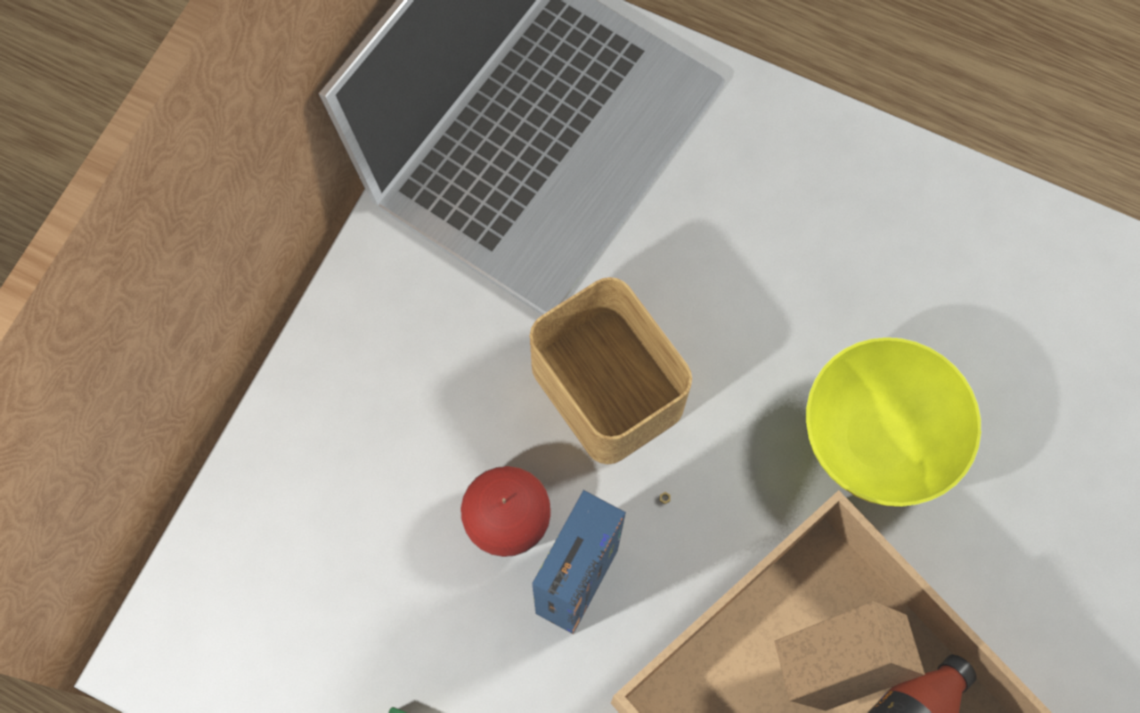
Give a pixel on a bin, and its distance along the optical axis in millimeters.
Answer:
(609, 370), 1332 millimeters

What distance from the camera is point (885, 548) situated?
120.9cm

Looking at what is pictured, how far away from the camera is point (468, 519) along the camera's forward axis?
1231 mm

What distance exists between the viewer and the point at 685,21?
7.295 feet

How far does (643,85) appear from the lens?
141.6cm

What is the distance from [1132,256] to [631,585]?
0.581 metres

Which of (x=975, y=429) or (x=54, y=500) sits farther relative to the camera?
(x=975, y=429)

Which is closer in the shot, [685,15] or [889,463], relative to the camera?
[889,463]

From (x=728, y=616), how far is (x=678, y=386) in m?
0.211

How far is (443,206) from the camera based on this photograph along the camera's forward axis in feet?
4.503

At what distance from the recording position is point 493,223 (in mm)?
1367

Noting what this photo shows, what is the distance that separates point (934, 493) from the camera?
4.105ft

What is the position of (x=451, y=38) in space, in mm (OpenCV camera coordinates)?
(-111, -296, 1330)

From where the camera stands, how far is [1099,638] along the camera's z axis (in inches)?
49.63

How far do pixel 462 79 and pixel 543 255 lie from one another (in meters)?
0.193

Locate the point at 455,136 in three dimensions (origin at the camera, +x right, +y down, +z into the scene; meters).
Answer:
(-0.112, -0.215, 1.396)

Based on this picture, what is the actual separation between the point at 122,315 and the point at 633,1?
1354 millimetres

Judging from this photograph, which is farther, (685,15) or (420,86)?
(685,15)
